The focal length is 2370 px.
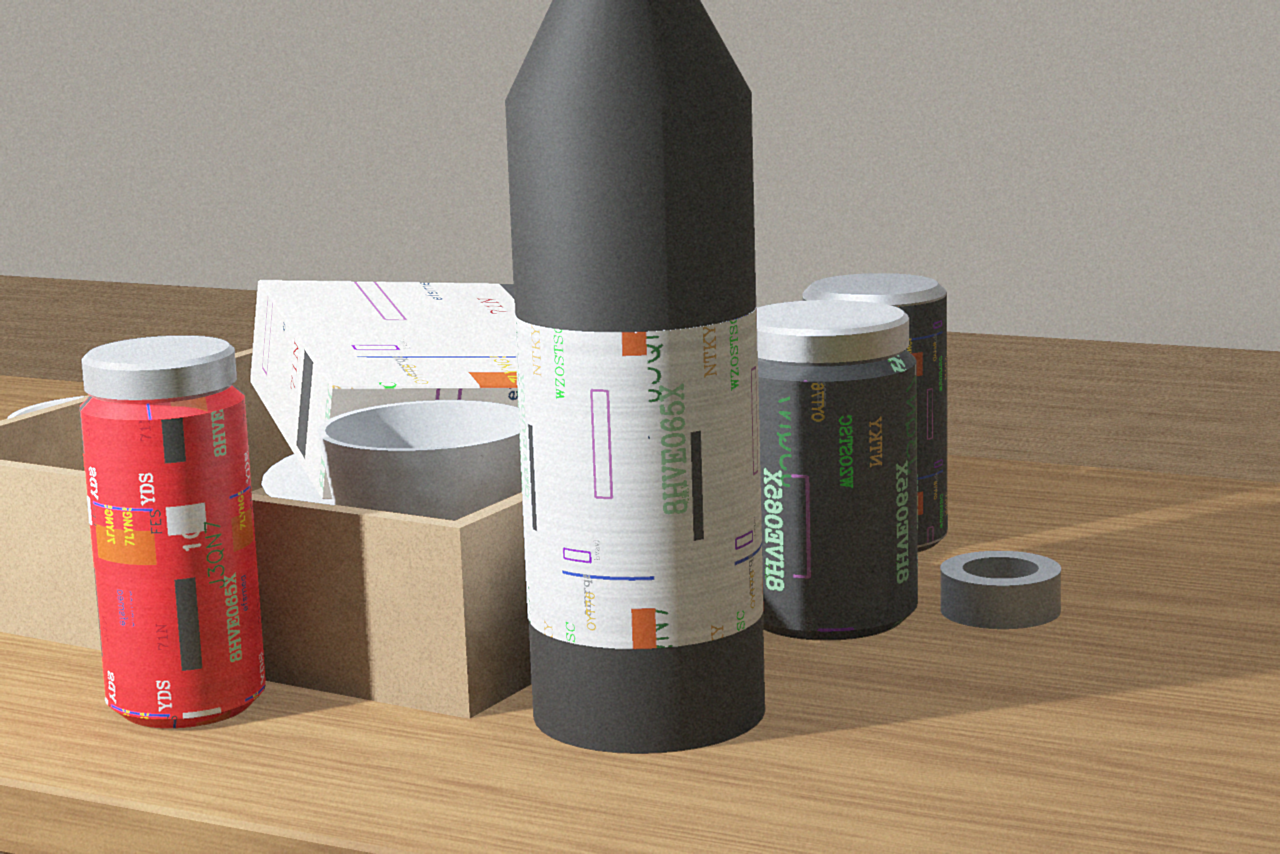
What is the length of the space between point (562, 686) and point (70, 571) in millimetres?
248

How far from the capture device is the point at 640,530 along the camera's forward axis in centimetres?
83.5

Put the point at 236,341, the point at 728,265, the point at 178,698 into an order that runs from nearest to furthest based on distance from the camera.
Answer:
1. the point at 728,265
2. the point at 178,698
3. the point at 236,341

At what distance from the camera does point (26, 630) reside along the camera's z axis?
101.1 cm

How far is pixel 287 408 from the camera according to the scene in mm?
1113

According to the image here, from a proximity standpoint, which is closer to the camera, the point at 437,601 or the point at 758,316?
the point at 437,601

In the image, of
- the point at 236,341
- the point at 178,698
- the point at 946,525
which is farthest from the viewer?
the point at 236,341

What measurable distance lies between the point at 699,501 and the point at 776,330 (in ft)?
0.432

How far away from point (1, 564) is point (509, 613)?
9.58 inches

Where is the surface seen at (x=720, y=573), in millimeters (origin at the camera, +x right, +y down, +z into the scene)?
(29, 53, 848)

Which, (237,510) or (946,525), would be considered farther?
(946,525)

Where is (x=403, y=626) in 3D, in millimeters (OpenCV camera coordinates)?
(-90, 76, 903)

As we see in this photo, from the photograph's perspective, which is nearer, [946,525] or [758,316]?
[758,316]

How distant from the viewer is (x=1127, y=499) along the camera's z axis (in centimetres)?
116.8

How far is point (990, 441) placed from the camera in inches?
184.82

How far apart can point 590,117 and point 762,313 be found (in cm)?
19.7

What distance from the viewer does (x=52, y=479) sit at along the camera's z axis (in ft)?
3.227

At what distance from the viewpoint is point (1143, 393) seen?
5065 millimetres

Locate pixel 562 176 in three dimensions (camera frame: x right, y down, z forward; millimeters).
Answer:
(-27, -86, 813)

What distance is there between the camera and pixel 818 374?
942mm

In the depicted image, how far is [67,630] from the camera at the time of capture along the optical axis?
998 millimetres

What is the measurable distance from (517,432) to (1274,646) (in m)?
0.315

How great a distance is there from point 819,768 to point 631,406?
0.473 ft
